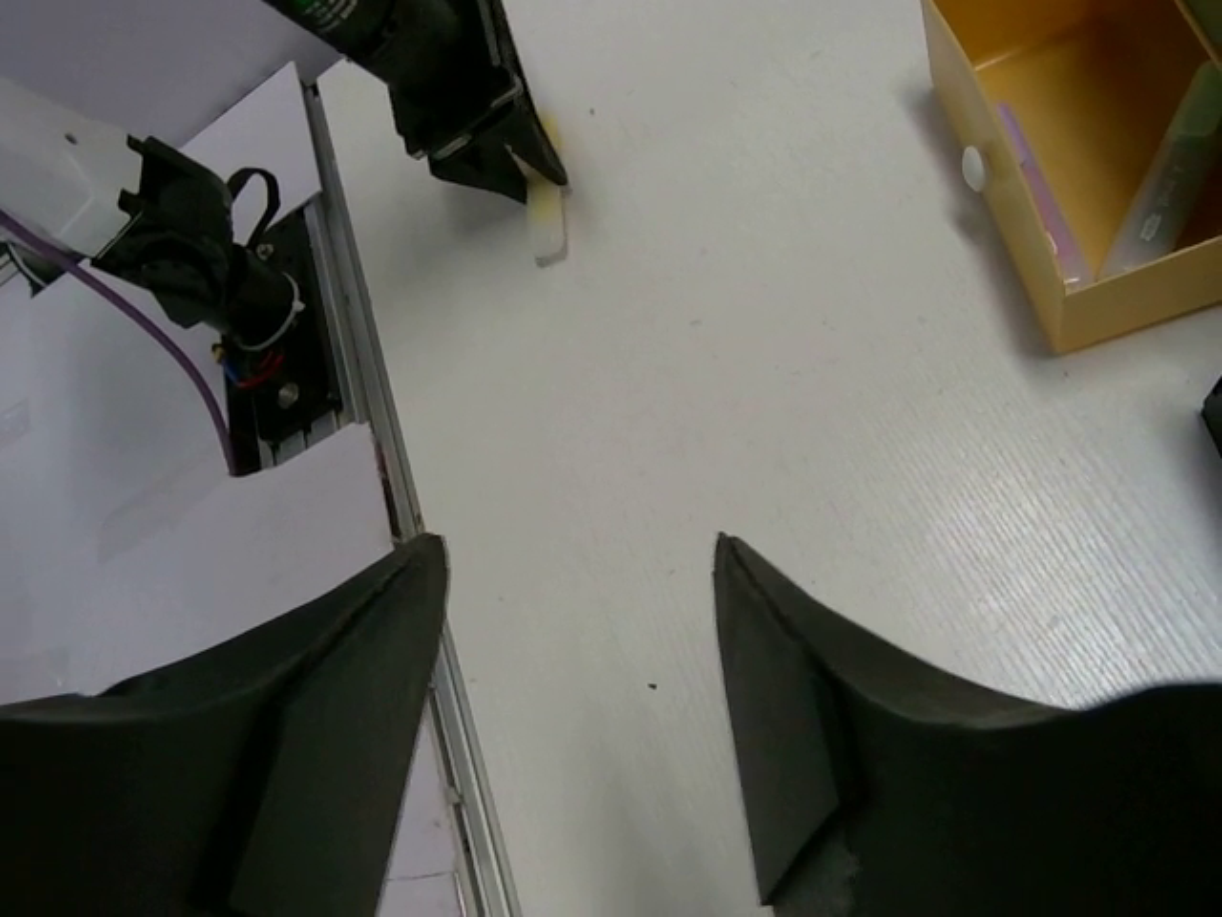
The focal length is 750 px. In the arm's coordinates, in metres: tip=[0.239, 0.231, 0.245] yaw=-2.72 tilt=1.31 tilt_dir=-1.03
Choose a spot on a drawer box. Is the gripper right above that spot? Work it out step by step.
Drawer box: pixel (1093, 75)
Where the gripper would land: (793, 687)
Error right in the image ~ 0.182 m
Error up in the image ~ 0.294 m
Image right, in the arm's axes = (cos(yaw), sin(yaw)) = (cos(-2.72), sin(-2.72)) = (-0.912, -0.409)
Image up, in the arm's axes = (-sin(yaw), cos(yaw)) = (0.409, -0.912)
Move = error right * image right + error up * image up = 0.182 * (-0.912, -0.409) + 0.294 * (0.409, -0.912) = (-0.046, -0.343) m
New position = tip + move = (0.239, 0.231) + (-0.046, -0.343) = (0.193, -0.112) m
Distance to move = sqrt((-0.046)**2 + (-0.343)**2) = 0.346 m
Lined up (within 0.02 m)? 0.346 >= 0.02, so no
